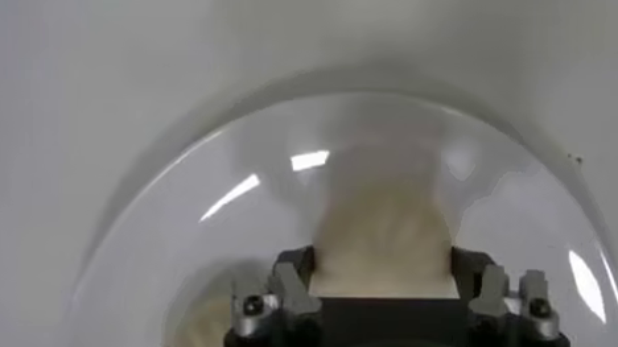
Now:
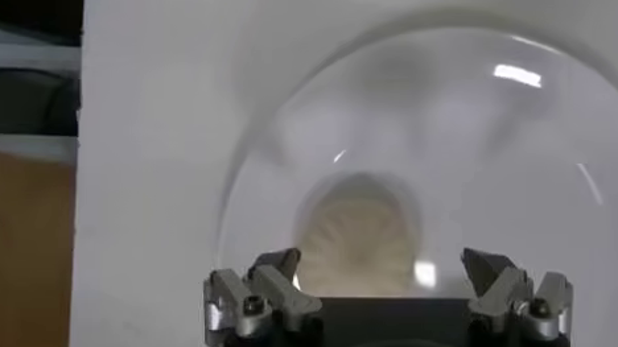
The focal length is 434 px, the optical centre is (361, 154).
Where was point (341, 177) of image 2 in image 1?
[224, 266]
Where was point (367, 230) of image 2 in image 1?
hidden
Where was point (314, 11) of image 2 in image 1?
[196, 64]
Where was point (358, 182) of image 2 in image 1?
[245, 271]
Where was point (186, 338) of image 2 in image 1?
out of view
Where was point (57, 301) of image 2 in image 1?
out of view
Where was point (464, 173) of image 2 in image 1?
hidden
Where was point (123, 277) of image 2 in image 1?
out of view
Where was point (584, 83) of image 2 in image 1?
[508, 156]
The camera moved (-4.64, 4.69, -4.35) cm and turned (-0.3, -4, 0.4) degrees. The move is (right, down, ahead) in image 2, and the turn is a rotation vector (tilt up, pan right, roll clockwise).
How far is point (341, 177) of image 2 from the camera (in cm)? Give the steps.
Same point in image 1: (224, 266)
Lens distortion: small
With the camera's turn undone = (224, 266) rotated by (0.3, 4, -0.4) degrees = (258, 262)
Parallax in y = 262 − 177 = 85 px
Pixels from centre = 262 − 154 = 108 px
Depth = (focal length × move down − pixels from centre × move ahead) / parallax = (434 × 4.69 − 108 × (-4.35)) / 85 = (2035.46 − (-469.8)) / 85 = 2505.26 / 85 = 29.5 cm
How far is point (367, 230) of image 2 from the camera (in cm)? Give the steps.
Same point in image 1: hidden, so can't triangulate
Depth ≈ 29.3 cm
